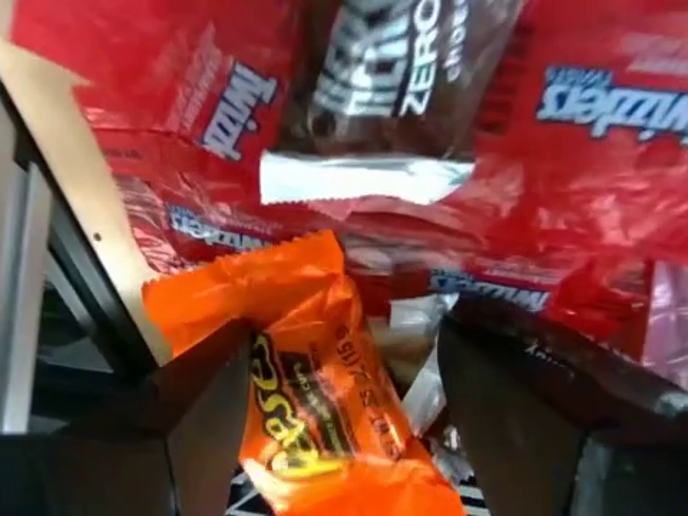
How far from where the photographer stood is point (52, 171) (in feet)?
0.33

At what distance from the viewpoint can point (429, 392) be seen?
11.0 centimetres

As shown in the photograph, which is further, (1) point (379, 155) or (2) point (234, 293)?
(2) point (234, 293)

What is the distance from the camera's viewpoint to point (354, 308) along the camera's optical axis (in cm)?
9.6

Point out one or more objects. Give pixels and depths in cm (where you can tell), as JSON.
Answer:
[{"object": "orange packet", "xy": [314, 387], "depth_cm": 9.9}, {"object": "dark brown bar", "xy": [379, 72]}]

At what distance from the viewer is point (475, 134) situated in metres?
0.07

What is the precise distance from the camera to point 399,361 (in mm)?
112

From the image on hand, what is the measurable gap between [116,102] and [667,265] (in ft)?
0.32

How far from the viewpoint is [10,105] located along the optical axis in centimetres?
9.1

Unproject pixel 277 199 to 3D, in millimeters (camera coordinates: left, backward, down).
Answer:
(11, -74, -9)

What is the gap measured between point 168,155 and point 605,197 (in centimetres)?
7.4

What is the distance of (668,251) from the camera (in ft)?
0.27

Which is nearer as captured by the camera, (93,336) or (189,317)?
(189,317)

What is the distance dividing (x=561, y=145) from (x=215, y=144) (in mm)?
54

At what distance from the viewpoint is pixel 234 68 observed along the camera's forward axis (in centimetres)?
6.9

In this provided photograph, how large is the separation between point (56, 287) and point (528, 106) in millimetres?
120

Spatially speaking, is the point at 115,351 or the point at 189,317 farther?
the point at 115,351

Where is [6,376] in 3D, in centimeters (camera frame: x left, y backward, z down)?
(7.6, -9.9, 2.7)
